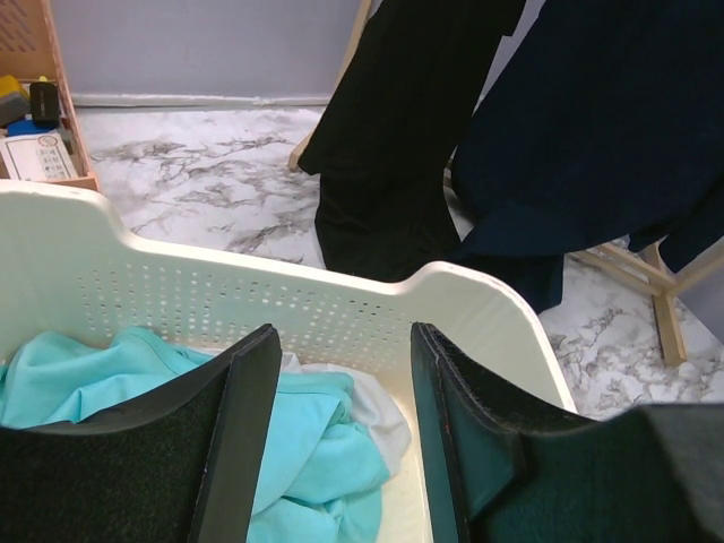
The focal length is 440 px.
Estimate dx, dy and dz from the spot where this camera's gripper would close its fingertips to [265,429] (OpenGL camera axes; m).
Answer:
(-0.022, -0.026, 0.021)

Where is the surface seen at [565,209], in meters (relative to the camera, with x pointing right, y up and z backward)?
(0.226, 0.077, -0.502)

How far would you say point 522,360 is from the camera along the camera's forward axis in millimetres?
305

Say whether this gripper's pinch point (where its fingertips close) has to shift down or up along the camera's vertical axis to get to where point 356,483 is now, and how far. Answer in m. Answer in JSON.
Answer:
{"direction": "down", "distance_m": 0.134}

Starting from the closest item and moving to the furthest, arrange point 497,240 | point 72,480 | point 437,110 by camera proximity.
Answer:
point 72,480 → point 497,240 → point 437,110

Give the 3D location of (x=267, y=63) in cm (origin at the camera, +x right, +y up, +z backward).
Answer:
(-15.0, 32.5, -67.2)

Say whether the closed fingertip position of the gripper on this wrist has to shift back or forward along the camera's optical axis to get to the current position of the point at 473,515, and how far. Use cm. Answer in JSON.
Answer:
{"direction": "back", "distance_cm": 7.7}

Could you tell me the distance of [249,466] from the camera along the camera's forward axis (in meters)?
0.111

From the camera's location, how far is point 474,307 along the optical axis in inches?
12.85

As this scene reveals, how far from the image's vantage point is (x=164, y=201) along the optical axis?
511 millimetres

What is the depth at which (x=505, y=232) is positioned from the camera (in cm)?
51.2

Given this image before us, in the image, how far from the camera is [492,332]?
1.071 ft

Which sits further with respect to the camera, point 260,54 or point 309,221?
point 260,54

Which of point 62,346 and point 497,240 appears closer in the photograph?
point 62,346

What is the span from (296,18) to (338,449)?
1.961 ft

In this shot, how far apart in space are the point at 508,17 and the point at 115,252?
502mm

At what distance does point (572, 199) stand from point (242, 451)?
1.595 ft

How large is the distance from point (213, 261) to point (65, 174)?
267 mm

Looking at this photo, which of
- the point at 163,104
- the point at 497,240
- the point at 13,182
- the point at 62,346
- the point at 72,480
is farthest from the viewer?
the point at 163,104

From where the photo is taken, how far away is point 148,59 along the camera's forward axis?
1.919ft

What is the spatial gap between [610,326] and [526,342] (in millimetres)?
411

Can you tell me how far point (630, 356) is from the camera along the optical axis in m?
0.609

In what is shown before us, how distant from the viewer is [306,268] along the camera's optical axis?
1.025 feet

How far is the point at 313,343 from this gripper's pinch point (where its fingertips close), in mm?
231

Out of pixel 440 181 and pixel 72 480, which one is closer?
pixel 72 480

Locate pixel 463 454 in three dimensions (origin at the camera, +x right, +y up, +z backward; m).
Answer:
(0.017, -0.031, -0.078)

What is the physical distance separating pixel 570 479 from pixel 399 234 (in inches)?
21.00
